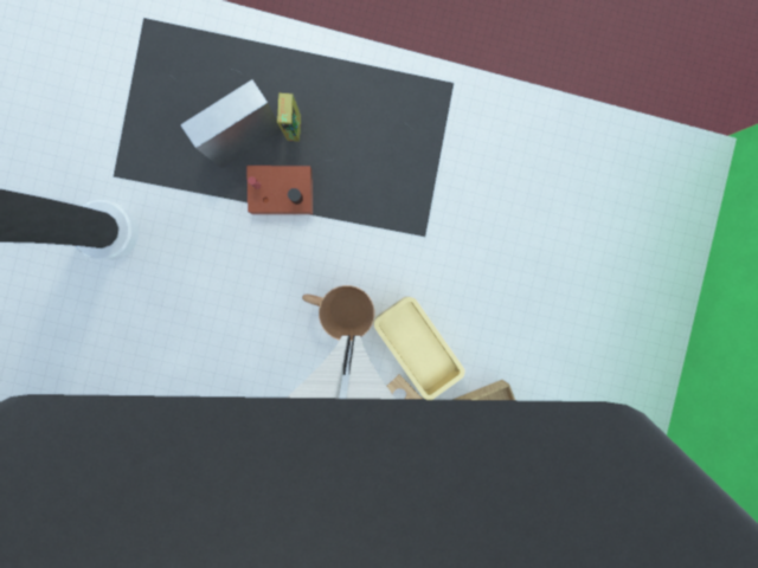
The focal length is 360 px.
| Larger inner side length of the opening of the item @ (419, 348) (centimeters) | 13.5 |
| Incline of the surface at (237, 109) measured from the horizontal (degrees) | 0 |
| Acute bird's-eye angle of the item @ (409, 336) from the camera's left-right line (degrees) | 55 |
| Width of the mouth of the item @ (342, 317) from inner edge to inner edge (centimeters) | 7.3 |
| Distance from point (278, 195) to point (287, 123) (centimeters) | 10.3 |
